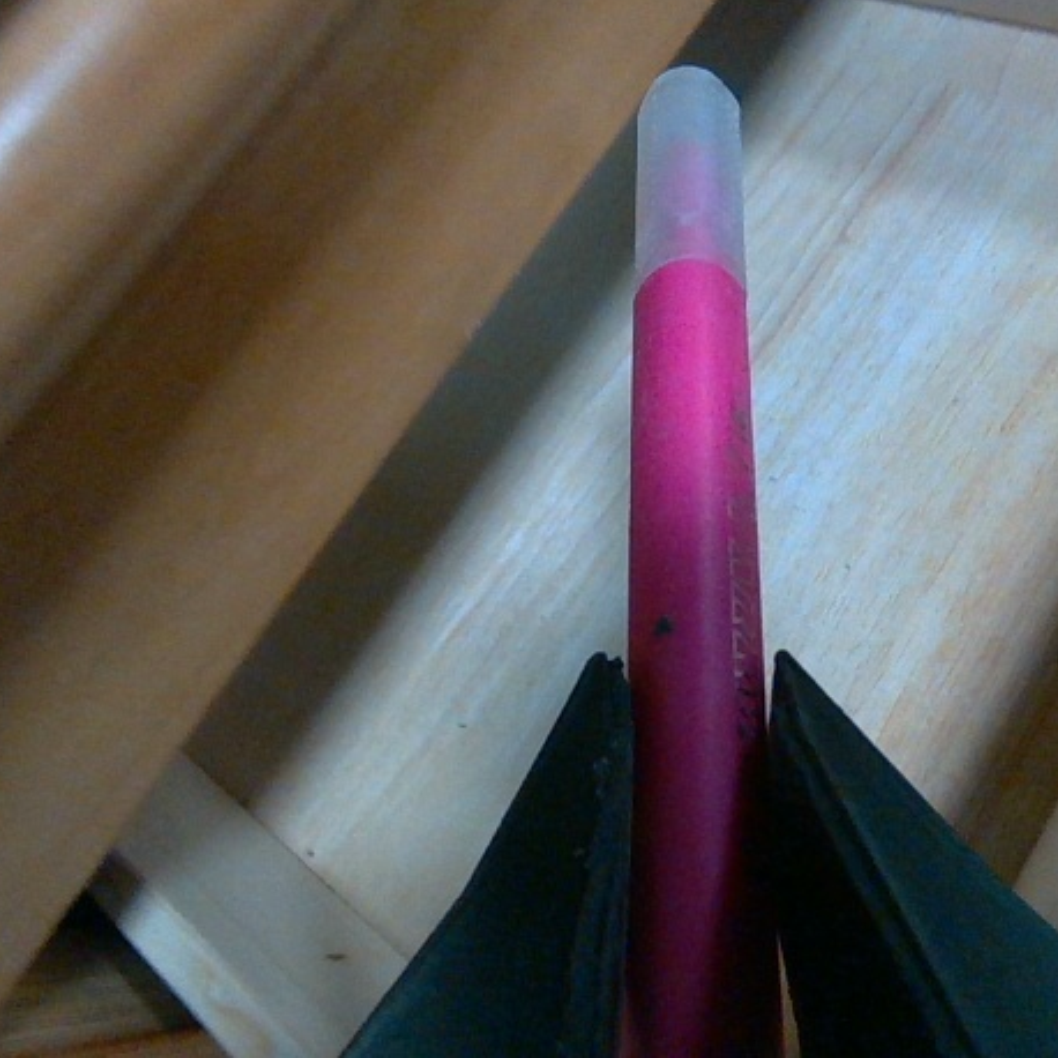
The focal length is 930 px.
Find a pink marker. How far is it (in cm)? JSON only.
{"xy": [703, 952], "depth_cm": 8.0}
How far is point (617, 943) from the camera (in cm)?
7.5
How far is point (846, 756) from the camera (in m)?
0.079
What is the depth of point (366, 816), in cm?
25.4
